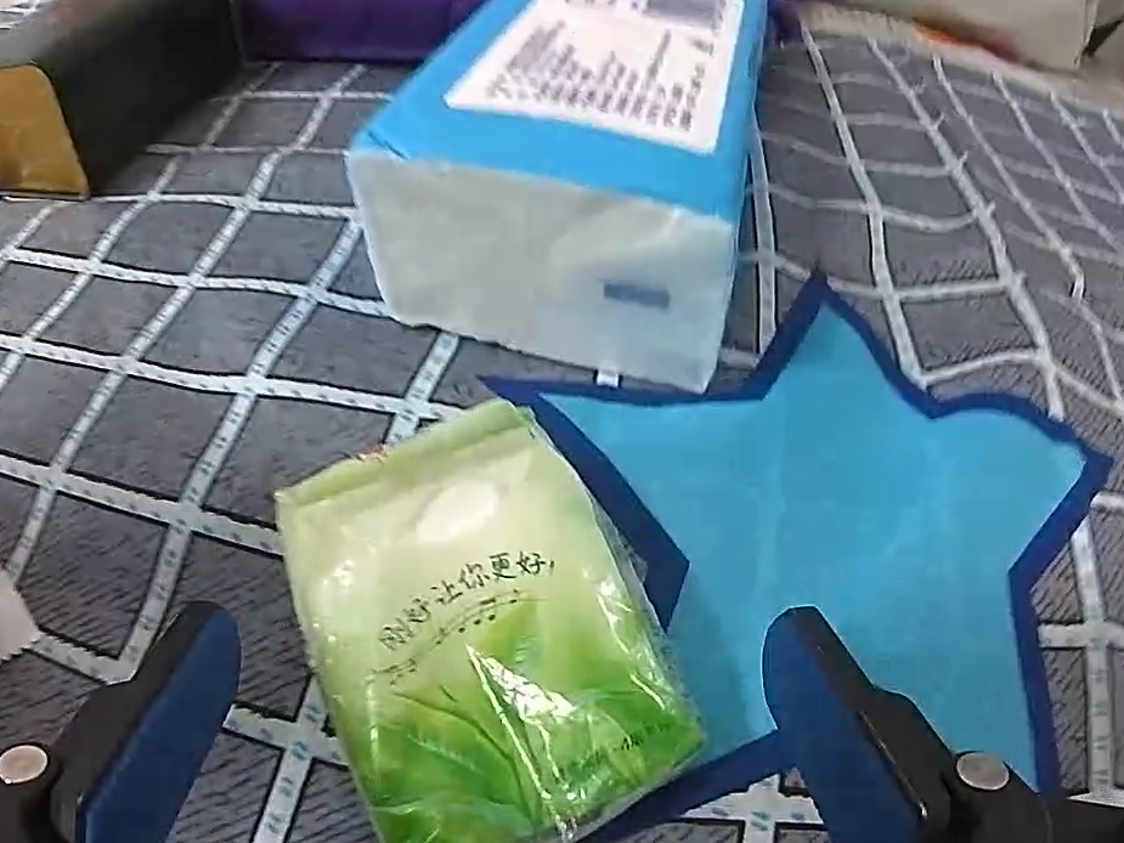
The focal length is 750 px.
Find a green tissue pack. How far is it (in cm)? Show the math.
Pixel: (484, 639)
Edges: (328, 706), (634, 578)
Size in pixels = sqrt((634 - 328)^2 + (706 - 578)^2) = 332 px
Physical size ≈ 5.4 cm
Depth = focal length * physical size / size in pixels = 750 * 5.4 / 332 = 12.2 cm
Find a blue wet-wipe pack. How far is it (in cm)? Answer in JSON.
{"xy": [551, 185], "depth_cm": 15.0}
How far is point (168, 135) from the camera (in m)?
0.274
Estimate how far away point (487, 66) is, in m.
0.179
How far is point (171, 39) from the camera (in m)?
0.259
